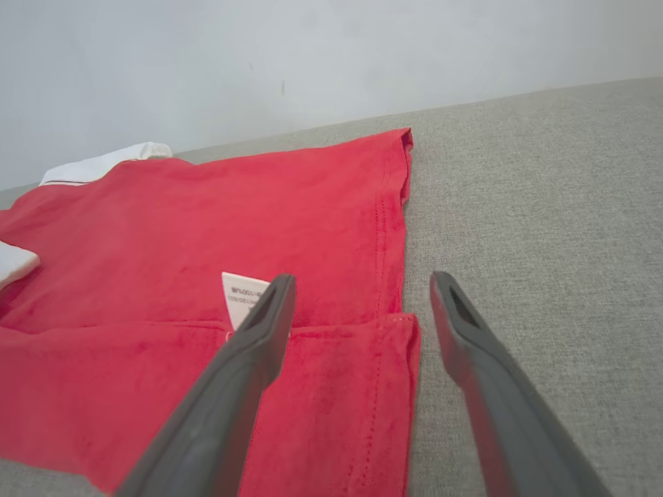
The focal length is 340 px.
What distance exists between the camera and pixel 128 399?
6.58 inches

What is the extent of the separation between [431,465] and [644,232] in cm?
15.6

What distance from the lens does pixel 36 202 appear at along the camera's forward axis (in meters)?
0.357

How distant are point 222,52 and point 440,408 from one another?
0.523 meters

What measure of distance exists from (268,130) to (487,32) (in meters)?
0.328

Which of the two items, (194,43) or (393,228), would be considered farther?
(194,43)

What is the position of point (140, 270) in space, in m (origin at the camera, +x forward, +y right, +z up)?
(0.245, -0.129, -0.016)

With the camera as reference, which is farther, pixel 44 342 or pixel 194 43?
pixel 194 43

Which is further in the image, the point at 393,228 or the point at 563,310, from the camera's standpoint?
the point at 393,228

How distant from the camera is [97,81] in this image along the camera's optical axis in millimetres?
551

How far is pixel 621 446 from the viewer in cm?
9.6

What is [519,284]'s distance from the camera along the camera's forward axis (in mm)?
151

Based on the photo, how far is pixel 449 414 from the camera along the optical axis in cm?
12.0

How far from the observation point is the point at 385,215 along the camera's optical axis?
202 mm

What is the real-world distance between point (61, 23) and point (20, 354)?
1.683ft

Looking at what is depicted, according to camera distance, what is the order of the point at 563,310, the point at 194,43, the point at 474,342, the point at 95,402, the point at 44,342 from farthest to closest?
the point at 194,43, the point at 44,342, the point at 95,402, the point at 563,310, the point at 474,342

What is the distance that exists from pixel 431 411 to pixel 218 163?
27.4cm

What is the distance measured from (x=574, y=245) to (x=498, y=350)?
123 mm

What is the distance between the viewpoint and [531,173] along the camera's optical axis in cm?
20.5

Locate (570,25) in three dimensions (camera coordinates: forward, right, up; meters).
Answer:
(0.376, 0.281, 0.266)

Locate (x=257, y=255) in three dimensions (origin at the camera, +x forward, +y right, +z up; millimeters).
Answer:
(222, -46, -5)

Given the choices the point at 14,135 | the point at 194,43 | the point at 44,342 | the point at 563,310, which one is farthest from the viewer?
the point at 14,135

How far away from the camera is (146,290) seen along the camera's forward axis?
228mm
